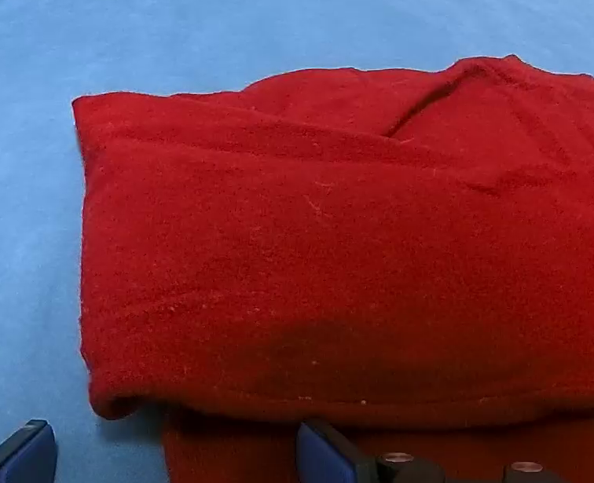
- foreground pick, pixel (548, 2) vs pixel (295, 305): pixel (295, 305)
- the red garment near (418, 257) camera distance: 168mm
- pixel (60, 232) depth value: 189mm
